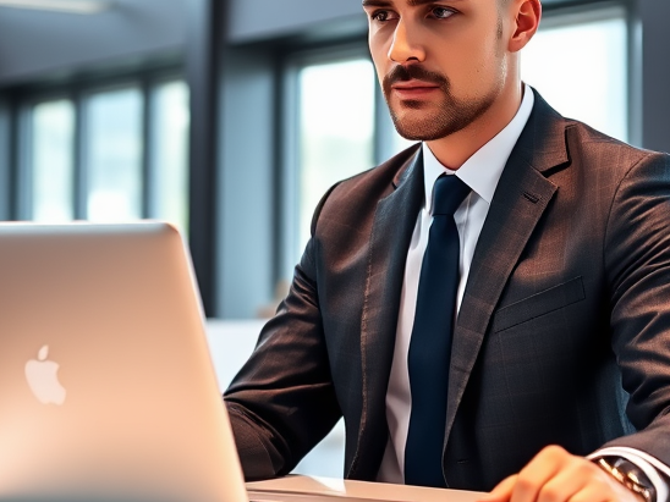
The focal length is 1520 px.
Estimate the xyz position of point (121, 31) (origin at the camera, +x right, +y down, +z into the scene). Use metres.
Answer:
(-1.28, -1.32, 9.05)

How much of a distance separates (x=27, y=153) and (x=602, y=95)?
5.44 meters

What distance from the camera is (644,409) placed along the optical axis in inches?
58.3

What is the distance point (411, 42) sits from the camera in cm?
165

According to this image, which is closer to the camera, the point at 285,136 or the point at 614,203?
the point at 614,203

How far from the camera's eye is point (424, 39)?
1.65 meters

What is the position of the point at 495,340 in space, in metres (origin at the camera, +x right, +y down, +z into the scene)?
(0.17, 0.10, 1.64)

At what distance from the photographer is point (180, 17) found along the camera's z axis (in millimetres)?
8583

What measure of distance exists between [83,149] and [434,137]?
869 cm

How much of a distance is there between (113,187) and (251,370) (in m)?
8.24

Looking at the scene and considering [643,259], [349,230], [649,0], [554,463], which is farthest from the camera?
[649,0]

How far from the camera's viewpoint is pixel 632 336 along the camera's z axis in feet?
5.03

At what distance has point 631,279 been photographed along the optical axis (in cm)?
158

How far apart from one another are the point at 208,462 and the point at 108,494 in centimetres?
15

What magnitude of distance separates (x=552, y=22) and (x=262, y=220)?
2.29 meters

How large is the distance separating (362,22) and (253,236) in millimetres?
1617

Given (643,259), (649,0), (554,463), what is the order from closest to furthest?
1. (554,463)
2. (643,259)
3. (649,0)

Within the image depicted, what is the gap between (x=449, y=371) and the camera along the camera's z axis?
5.46 ft

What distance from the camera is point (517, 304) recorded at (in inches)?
64.4

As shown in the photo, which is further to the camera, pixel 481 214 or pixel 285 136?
pixel 285 136

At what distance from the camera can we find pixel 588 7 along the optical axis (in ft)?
22.0

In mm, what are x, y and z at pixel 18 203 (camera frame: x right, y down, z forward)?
(-2273, -342, 10901)

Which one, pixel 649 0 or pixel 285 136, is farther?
pixel 285 136
